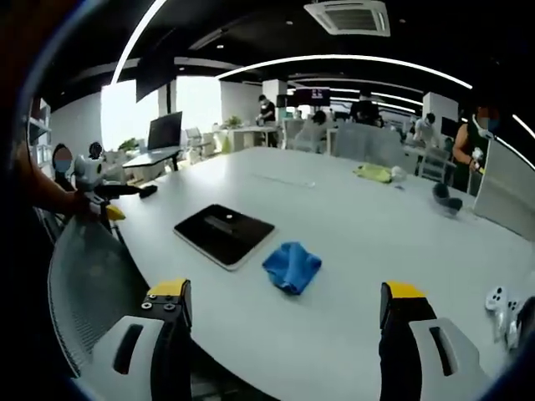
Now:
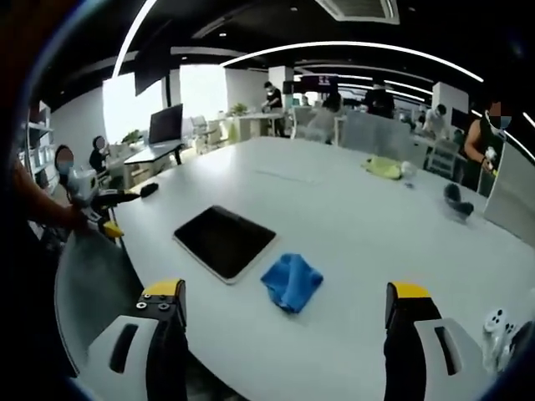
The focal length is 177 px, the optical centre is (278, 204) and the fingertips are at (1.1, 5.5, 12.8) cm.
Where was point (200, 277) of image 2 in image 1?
[202, 266]
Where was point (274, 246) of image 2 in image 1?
[273, 237]
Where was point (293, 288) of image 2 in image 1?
[294, 271]
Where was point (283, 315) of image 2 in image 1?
[284, 297]
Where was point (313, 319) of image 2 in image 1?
[314, 301]
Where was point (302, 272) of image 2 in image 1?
[302, 257]
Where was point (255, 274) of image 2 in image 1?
[256, 260]
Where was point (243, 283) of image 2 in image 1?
[244, 269]
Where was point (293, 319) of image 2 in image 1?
[294, 301]
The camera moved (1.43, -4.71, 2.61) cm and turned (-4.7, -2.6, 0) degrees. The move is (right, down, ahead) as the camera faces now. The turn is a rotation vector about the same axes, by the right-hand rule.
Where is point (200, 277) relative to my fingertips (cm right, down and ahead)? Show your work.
Match in image 1: (202, 266)
Lens distortion: too large to triangulate
Depth by eye ≈ 29.5 cm
Right of the camera ≈ -15.1 cm
Down from the camera ≈ 14.2 cm
From the fingertips = (right, down, depth) - fingertips = (-15.1, 14.2, 29.5) - (1.1, 5.5, 12.8) = (-16.2, 8.7, 16.7) cm
Between the fingers? no
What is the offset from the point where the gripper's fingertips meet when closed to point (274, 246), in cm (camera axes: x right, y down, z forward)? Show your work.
Match in image 1: (273, 237)
Lens distortion: small
Corrected for the turn = (273, 237) rotated by (4.7, 2.6, 0) degrees = (281, 222)
Shift in y = 222 - 246 = -24 px
Pixels from centre = 222 - 204 = 18 px
Depth = (focal length × move down - pixels from centre × move ahead) / shift = (177 × (-4.71) - 18 × 2.61) / (-24) = (-833.67 - 46.98) / (-24) = -880.65 / (-24) = 36.7 cm
Right of the camera ≈ -0.8 cm
Down from the camera ≈ 8.9 cm
From the fingertips = (right, down, depth) - fingertips = (-0.8, 8.9, 36.7) - (1.1, 5.5, 12.8) = (-1.9, 3.4, 23.9) cm
Between the fingers? no
